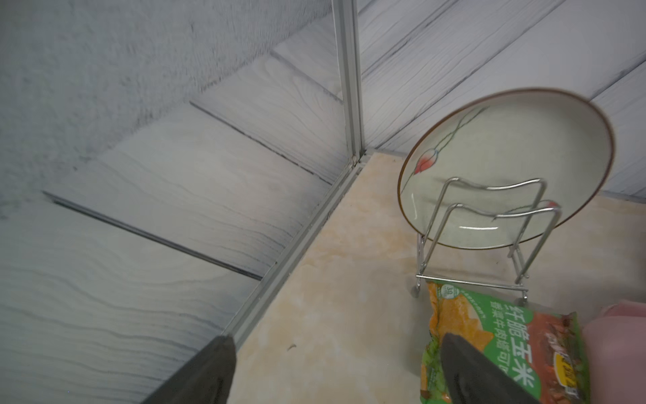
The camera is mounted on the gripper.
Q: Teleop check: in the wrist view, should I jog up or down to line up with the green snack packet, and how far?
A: Down 0.105 m.
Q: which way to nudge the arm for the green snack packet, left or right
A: Right.
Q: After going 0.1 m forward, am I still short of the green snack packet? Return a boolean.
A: False
